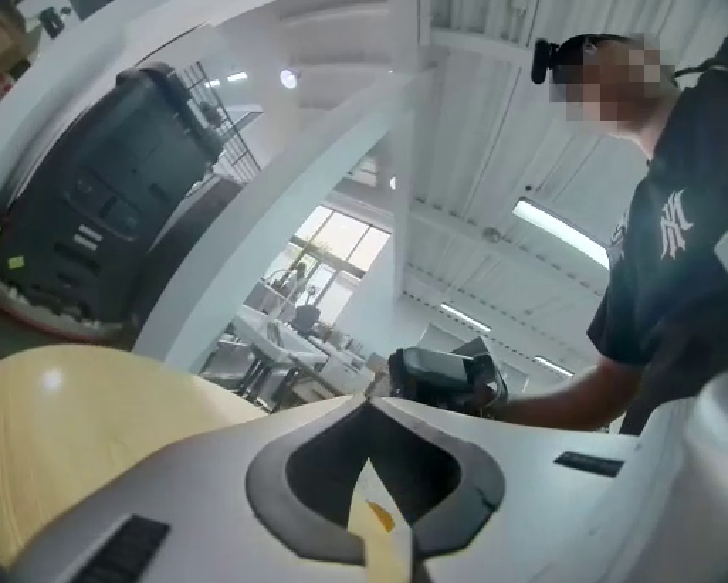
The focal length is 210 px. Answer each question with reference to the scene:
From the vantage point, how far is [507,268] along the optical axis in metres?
2.62

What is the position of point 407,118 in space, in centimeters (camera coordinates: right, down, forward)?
(33.3, -135.4, 137.8)

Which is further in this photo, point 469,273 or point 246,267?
point 469,273

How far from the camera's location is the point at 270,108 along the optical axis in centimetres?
493.6

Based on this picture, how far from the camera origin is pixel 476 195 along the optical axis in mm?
1955

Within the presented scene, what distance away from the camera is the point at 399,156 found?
179.2 centimetres

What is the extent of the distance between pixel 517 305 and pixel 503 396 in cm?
392.1

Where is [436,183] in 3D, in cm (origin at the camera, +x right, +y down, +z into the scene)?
(79.2, -119.1, 213.5)

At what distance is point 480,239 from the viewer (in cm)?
223.1

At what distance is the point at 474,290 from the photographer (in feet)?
11.95

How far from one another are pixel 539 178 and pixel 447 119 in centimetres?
92.8

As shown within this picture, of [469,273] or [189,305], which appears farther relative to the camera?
[469,273]

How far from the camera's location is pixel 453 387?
0.18 meters

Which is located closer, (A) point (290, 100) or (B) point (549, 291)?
(B) point (549, 291)

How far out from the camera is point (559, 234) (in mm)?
1359

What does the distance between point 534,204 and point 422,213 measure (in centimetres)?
132.1

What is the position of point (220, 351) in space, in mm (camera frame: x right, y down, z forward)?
(-1001, 419, 1326)

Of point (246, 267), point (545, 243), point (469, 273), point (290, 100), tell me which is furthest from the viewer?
point (290, 100)

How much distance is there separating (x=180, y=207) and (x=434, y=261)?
11.325ft

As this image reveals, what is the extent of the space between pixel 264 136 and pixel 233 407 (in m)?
7.20

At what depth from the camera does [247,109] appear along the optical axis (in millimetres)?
5054

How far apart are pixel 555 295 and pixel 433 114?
2817mm

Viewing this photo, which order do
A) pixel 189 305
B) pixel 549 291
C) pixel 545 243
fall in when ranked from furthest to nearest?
1. pixel 549 291
2. pixel 545 243
3. pixel 189 305
